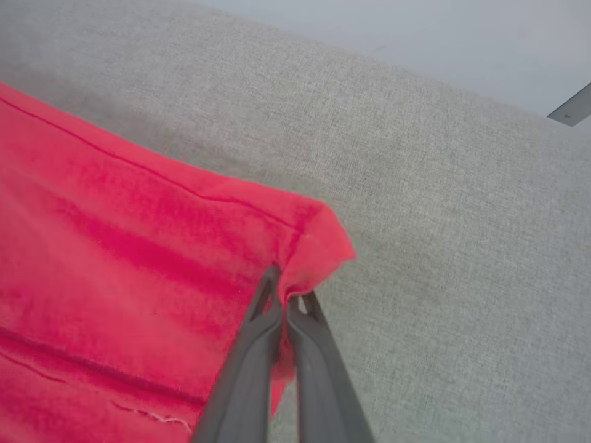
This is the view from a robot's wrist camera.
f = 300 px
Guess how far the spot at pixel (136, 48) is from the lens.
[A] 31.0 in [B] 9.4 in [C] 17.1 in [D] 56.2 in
B
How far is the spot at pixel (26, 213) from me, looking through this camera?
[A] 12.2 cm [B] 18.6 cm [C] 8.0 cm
B
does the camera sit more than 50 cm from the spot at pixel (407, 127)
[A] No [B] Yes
A
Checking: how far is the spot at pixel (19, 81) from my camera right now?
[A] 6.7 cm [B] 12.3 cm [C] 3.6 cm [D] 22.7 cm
D
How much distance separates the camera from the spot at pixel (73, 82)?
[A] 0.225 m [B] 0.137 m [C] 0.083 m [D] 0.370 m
A
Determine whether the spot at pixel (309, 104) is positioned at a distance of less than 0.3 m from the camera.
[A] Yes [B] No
A
